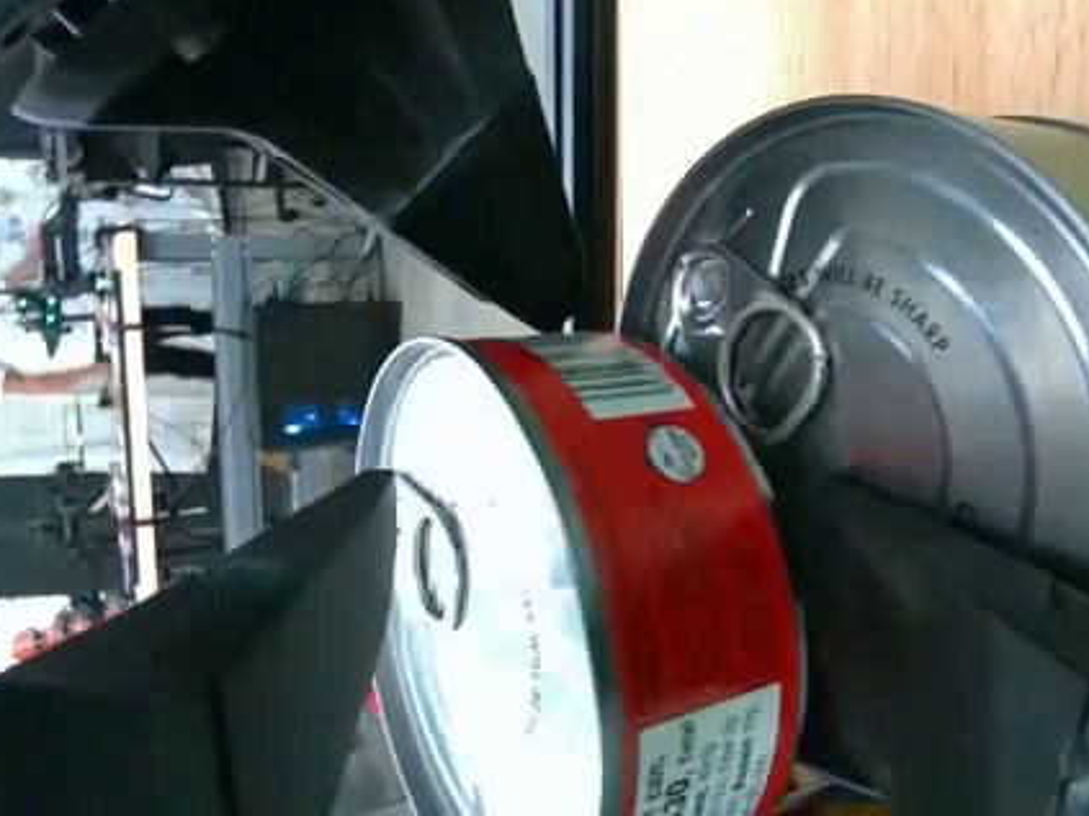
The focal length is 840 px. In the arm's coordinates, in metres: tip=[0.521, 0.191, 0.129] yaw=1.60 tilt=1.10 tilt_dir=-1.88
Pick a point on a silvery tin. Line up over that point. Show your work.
Silvery tin: pixel (1036, 379)
Where the gripper would land: (603, 504)
Gap right in the image ≈ 0.045 m
Gap up in the image ≈ 0.018 m
Image right, in the arm's axes = (cos(yaw), sin(yaw)) = (cos(1.60), sin(1.60)) = (-0.029, 1.000)
Image up, in the arm's axes = (-sin(yaw), cos(yaw)) = (-1.000, -0.029)
Move = gap right * image right + gap up * image up = 0.045 * (-0.029, 1.000) + 0.018 * (-1.000, -0.029) = (-0.019, 0.044) m
New position = tip + move = (0.521, 0.191) + (-0.019, 0.044) = (0.502, 0.235) m
Length of the move = sqrt((-0.019)^2 + 0.044^2) = 0.048 m
Already lined up (within 0.02 m)? 0.048 >= 0.02, so no
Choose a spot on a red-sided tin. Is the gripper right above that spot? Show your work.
Red-sided tin: pixel (650, 585)
Where the gripper would land: (603, 504)
Gap right in the image ≈ 0.020 m
Gap up in the image ≈ -0.005 m
Image right, in the arm's axes = (cos(yaw), sin(yaw)) = (cos(1.60), sin(1.60)) = (-0.029, 1.000)
Image up, in the arm's axes = (-sin(yaw), cos(yaw)) = (-1.000, -0.029)
Move = gap right * image right + gap up * image up = 0.020 * (-0.029, 1.000) + (-0.005) * (-1.000, -0.029) = (0.004, 0.020) m
New position = tip + move = (0.521, 0.191) + (0.004, 0.020) = (0.525, 0.211) m
Length of the move = sqrt(0.004^2 + 0.020^2) = 0.02040 m
Lined up (within 0.02 m)? 0.02040 >= 0.02, so no
